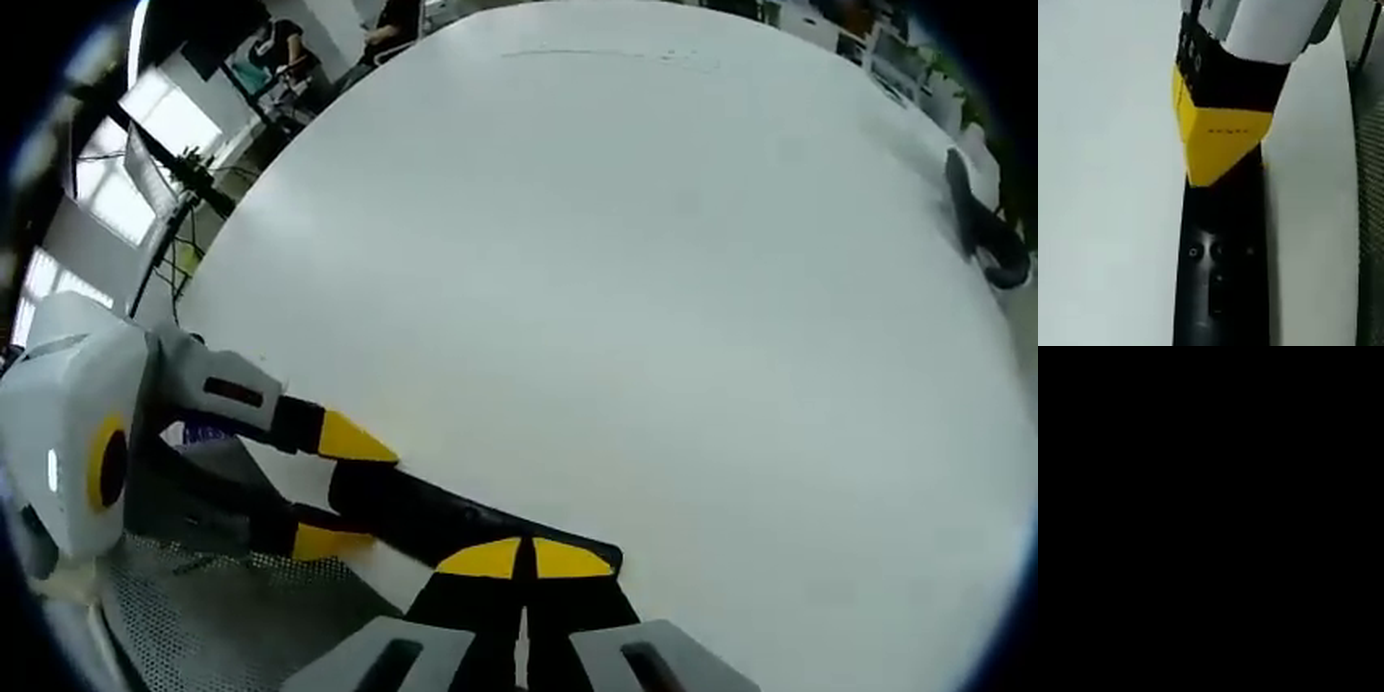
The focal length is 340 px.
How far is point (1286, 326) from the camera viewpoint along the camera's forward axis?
128 mm

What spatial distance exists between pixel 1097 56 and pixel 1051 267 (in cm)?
17.8

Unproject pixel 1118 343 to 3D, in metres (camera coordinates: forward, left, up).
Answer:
(0.126, 0.040, -0.071)

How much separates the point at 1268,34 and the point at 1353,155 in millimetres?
124

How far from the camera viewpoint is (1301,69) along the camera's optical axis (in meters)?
0.227

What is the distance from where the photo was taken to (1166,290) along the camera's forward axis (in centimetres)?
14.0

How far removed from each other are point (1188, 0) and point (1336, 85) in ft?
0.462

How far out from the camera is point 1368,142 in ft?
0.617

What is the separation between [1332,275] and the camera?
13.9 cm

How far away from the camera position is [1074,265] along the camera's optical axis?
0.149 m

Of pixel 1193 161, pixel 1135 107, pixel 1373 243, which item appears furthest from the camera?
pixel 1135 107

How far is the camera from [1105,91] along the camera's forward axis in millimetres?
226

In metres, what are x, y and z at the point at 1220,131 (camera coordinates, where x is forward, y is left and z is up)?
(0.110, -0.003, 0.014)

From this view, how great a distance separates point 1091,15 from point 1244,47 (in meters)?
0.298

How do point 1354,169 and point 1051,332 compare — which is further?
point 1354,169

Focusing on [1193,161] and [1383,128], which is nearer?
[1193,161]

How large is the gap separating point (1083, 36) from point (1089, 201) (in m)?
0.191

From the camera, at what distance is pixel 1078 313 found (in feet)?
0.444

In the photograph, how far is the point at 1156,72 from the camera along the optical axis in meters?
0.234

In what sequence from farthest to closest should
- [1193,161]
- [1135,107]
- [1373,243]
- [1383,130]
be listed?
[1135,107] → [1383,130] → [1373,243] → [1193,161]

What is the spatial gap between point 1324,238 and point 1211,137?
0.078m

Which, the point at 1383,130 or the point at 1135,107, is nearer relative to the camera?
the point at 1383,130

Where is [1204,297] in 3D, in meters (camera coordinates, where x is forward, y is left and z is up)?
(0.126, 0.003, -0.049)
